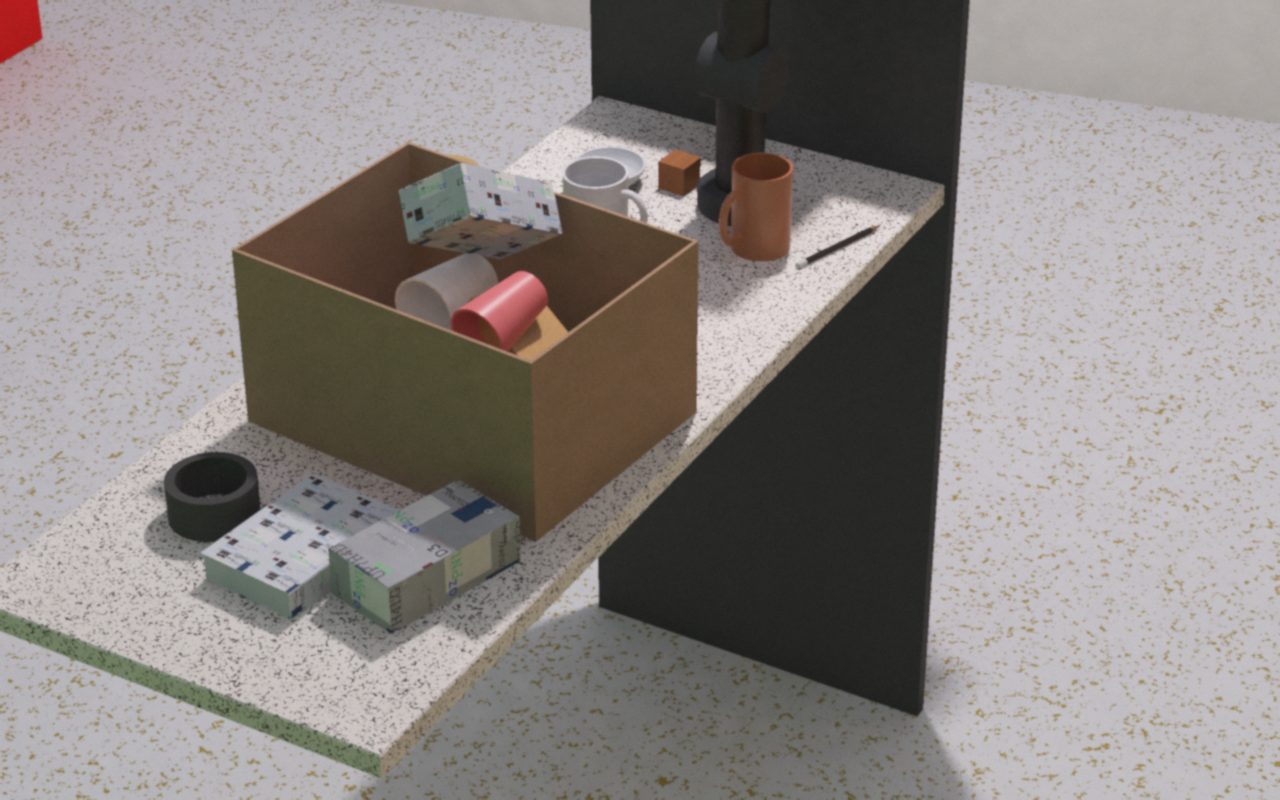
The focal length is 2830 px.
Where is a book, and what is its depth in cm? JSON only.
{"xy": [291, 545], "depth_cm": 289.7}
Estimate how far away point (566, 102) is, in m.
5.691
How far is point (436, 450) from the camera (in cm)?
298.5
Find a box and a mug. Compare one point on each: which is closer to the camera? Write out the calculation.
Box: at (480, 211), depth ≈ 299.7 cm
Mug: at (759, 207), depth ≈ 340.2 cm
Comparison: 299.7 < 340.2
Closer: box
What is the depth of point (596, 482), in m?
3.025
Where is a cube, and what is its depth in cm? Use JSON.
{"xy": [679, 172], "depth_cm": 356.5}
